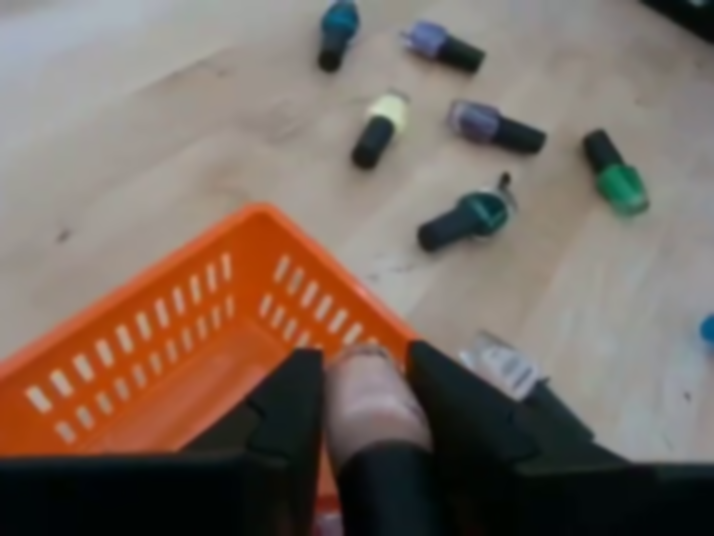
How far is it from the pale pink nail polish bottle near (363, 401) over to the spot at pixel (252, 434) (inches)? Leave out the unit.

1.1

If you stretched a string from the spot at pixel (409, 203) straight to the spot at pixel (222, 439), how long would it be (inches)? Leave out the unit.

8.8

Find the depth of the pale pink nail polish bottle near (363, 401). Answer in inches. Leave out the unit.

3.3

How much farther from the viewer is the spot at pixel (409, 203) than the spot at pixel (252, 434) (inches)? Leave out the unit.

8.2

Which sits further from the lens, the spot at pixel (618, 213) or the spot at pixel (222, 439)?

spot at pixel (618, 213)

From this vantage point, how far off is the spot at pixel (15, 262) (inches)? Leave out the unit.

7.3

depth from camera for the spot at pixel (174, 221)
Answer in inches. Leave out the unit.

8.6

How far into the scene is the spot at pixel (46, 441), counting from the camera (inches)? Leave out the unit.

5.5

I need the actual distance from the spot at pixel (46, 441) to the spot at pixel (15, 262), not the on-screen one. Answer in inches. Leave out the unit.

3.3

